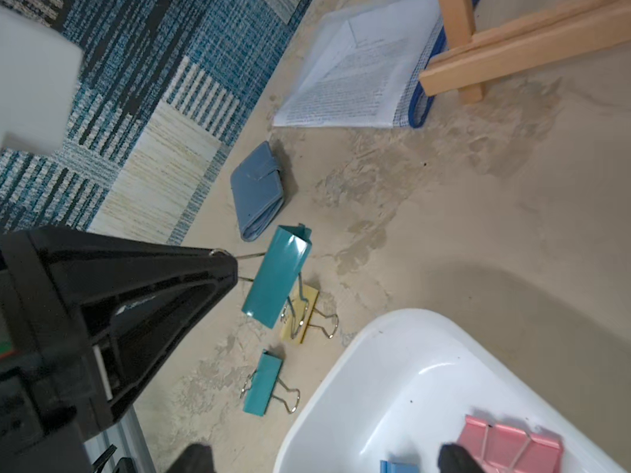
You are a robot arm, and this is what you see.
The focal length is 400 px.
Relative to the teal clip at pixel (x=262, y=382), the pink binder clip at pixel (x=520, y=458) in camera depth is closer.
To place the pink binder clip at pixel (x=520, y=458) at the teal clip at pixel (x=262, y=382), the robot would have to move it horizontally to the left in the image.
